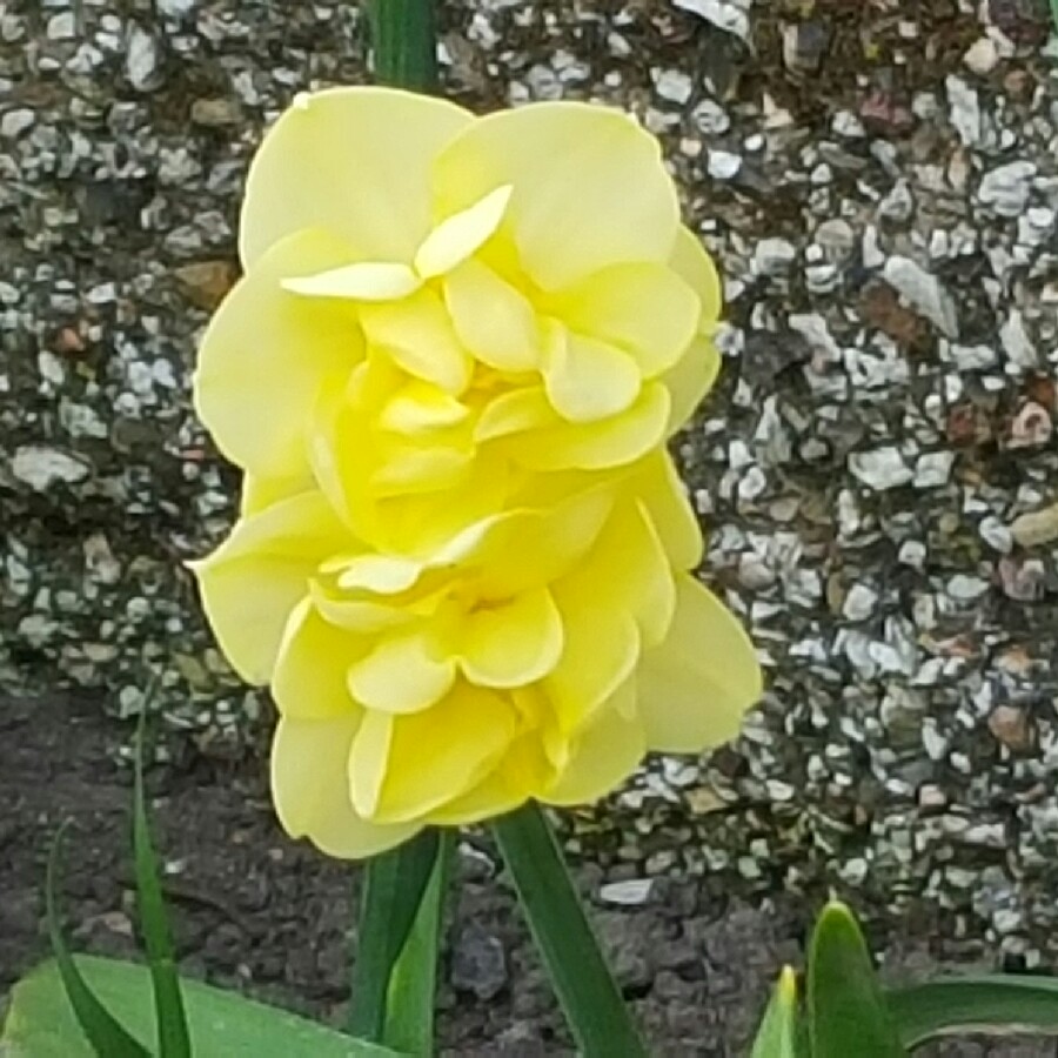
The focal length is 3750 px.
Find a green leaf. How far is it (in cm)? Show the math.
Position in the image: (387, 925)
Endpoints: (359, 1036), (422, 831)
Size in the image = √((422 - 359)² + (1036 - 831)²) = 214 px
Physical size ≈ 3.4 cm
Distance from the camera = focal length × physical size / size in the image = 3750 × 3.4 / 214 = 59.6 cm
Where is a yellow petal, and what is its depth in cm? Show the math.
Position in the image: (274, 361)
Endpoints: (243, 467), (312, 232)
Size in the image = √((312 - 243)² + (467 - 232)²) = 245 px
Physical size ≈ 3.1 cm
Distance from the camera = focal length × physical size / size in the image = 3750 × 3.1 / 245 = 47.4 cm
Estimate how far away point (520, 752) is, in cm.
48.2
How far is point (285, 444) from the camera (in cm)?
47.1
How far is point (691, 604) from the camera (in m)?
0.488
